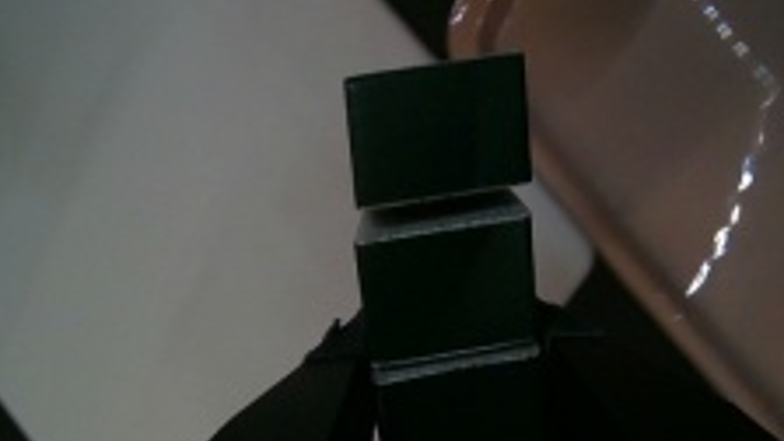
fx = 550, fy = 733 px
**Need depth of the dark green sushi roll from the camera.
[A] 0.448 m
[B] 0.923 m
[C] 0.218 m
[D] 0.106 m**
[D]

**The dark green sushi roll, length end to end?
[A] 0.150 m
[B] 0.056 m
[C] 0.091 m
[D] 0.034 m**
[D]

